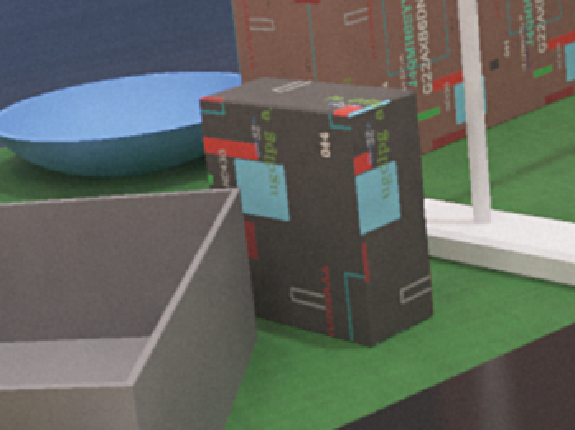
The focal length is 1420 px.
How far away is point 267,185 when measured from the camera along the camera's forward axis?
46.1 cm

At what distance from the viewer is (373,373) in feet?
1.42

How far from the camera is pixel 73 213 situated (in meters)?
0.46

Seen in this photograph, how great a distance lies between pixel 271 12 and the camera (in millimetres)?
617

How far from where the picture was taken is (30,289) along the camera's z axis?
18.44 inches

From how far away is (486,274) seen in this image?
0.50 meters

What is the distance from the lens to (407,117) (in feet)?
1.46
